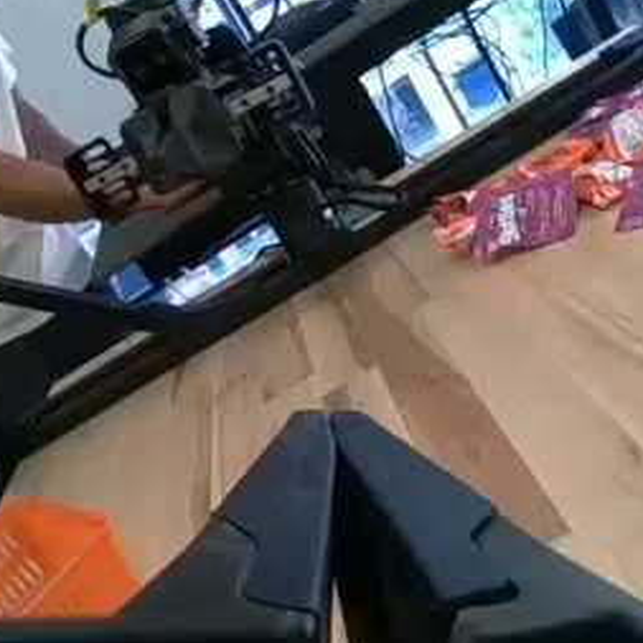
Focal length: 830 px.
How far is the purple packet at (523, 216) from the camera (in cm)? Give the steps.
Actual size ≈ 7.2 cm
Edges: (476, 229), (574, 204)
Size in pixels = √((574 - 476)² + (229 - 204)²) = 101 px
Depth = focal length × actual size / size in pixels = 830 × 7.2 / 101 = 59.2 cm
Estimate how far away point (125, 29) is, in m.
0.577
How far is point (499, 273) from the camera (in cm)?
56.9
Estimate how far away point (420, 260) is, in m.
0.665
